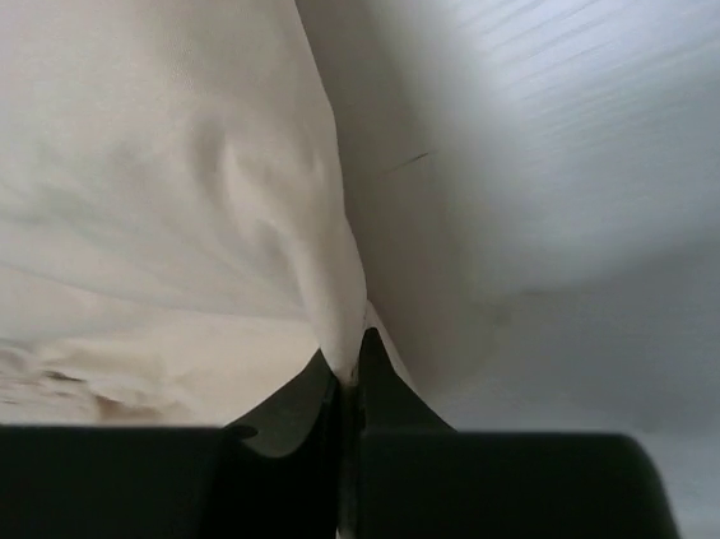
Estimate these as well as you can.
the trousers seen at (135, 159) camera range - 6.5 in.
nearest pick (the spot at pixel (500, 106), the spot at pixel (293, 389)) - The spot at pixel (293, 389).
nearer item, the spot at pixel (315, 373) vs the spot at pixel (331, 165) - The spot at pixel (315, 373).
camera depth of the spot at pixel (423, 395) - 7.3 in.
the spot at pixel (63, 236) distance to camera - 8.3 in.
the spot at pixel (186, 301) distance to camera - 7.8 in.
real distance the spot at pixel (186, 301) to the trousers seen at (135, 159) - 2.3 in.
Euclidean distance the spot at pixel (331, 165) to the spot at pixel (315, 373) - 2.5 in.
